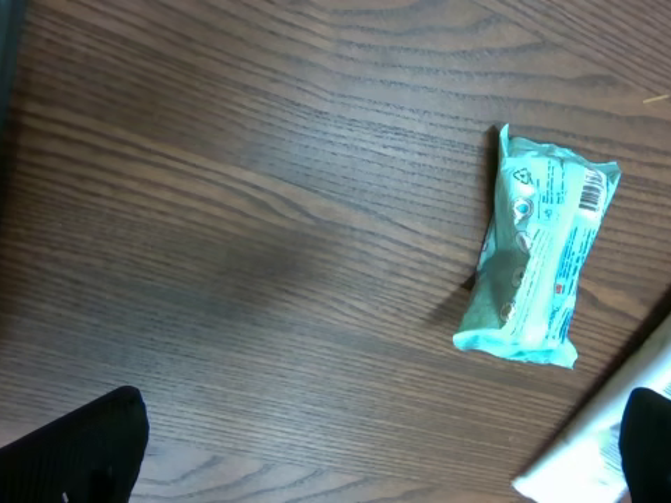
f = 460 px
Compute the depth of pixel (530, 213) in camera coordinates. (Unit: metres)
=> 0.231 m
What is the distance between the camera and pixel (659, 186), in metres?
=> 0.272 m
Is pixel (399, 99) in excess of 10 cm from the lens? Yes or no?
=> yes
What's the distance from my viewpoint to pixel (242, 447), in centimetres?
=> 26.9 cm
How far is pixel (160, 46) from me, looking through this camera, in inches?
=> 8.6 in
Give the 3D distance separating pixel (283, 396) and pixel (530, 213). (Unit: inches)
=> 6.8 in
